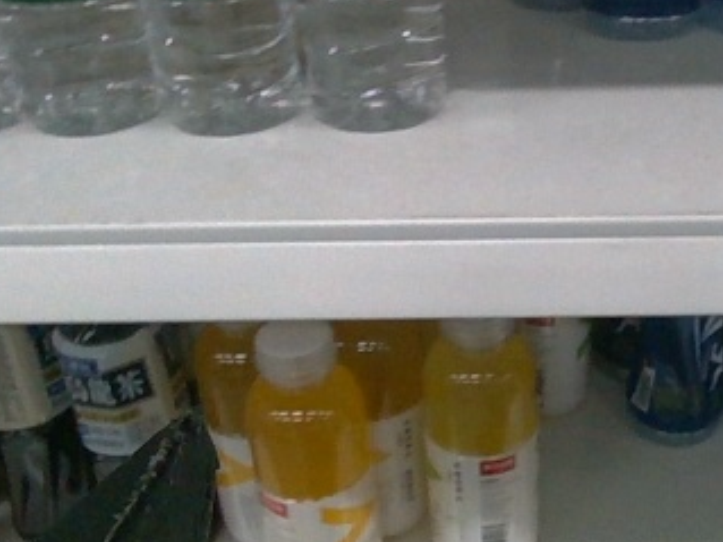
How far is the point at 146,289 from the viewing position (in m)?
0.346

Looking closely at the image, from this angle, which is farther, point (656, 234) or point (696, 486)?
point (696, 486)

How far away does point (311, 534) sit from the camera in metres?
0.502

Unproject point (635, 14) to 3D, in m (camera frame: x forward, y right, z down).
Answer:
(0.482, 0.149, -0.141)

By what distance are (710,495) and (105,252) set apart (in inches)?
17.19

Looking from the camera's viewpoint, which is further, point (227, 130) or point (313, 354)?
point (313, 354)

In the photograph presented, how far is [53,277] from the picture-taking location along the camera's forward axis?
0.350 meters

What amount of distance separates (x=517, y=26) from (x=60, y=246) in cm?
29.8

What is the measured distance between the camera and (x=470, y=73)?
18.21 inches

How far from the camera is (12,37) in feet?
1.349

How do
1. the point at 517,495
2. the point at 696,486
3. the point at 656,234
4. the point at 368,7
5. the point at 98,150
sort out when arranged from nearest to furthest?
the point at 656,234 < the point at 368,7 < the point at 98,150 < the point at 517,495 < the point at 696,486

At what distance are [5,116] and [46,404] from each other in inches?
7.83

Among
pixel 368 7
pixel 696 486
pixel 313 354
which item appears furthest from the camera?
pixel 696 486

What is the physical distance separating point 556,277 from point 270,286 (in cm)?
10.3

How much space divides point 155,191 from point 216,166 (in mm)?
29

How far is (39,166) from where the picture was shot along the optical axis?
15.91 inches

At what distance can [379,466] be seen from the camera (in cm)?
55.2

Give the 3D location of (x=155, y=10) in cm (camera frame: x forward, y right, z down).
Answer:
(39.0, -8.4, -10.8)

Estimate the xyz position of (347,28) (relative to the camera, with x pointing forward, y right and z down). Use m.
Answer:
(0.382, -0.005, -0.101)

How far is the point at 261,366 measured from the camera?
473mm

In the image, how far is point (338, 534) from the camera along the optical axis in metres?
0.504

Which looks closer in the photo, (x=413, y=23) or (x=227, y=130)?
(x=413, y=23)

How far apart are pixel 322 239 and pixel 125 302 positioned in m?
0.075
